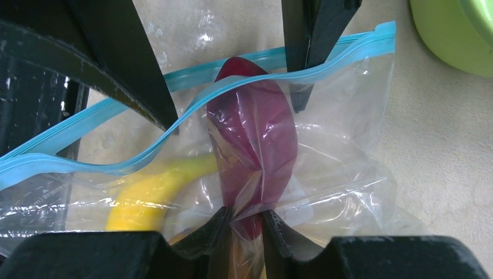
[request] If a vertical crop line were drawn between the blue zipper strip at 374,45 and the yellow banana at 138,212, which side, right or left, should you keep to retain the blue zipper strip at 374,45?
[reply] Right.
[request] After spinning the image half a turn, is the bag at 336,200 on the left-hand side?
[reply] Yes.
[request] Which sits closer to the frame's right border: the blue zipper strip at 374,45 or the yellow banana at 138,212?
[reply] The blue zipper strip.
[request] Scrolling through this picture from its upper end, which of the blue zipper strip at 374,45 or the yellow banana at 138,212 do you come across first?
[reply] The blue zipper strip.
